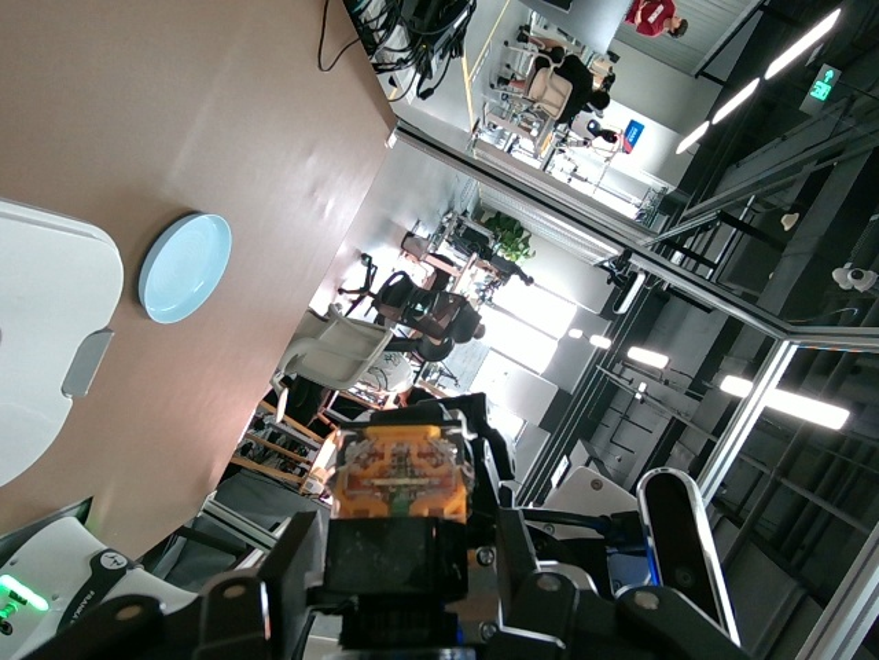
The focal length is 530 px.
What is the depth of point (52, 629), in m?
0.741
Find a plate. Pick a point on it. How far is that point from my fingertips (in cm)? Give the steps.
Where the fingertips would meet: at (410, 537), depth ≈ 16.4 cm
Plate: at (184, 267), depth ≈ 81.3 cm
Ahead = object depth - fingertip depth = 81.3 - 16.4 = 64.9 cm
Right of the fingertips ≈ -38.7 cm
Down from the fingertips ≈ -16.7 cm
Distance = √(ahead² + right² + down²) = √(64.9² + (-38.7)² + (-16.7)²) = 77.4 cm
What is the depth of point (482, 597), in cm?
18.9
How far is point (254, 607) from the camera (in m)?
0.108
